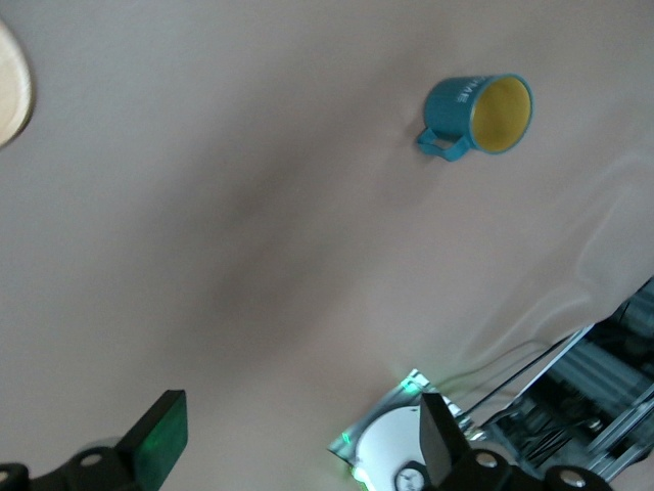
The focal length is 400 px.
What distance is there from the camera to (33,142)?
363 mm

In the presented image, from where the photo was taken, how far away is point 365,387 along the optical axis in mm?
623

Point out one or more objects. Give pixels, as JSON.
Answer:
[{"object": "cup", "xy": [480, 113]}]

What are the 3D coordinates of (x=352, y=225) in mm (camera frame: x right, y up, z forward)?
(28, 31, 509)

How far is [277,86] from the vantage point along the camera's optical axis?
417 millimetres

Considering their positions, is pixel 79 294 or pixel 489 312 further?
pixel 489 312

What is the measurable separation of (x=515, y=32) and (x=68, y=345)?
2.128 ft

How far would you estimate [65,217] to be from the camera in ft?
1.295

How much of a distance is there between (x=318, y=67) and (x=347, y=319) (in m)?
0.328

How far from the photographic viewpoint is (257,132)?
1.403 feet

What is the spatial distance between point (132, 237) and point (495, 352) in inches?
23.87

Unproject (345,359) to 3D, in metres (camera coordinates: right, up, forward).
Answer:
(0.023, -0.163, 0.589)

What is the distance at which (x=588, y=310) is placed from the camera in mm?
748

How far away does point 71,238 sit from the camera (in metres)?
0.403

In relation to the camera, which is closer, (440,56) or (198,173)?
(198,173)

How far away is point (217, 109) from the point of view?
1.331 ft

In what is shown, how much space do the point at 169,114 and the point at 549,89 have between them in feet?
1.602
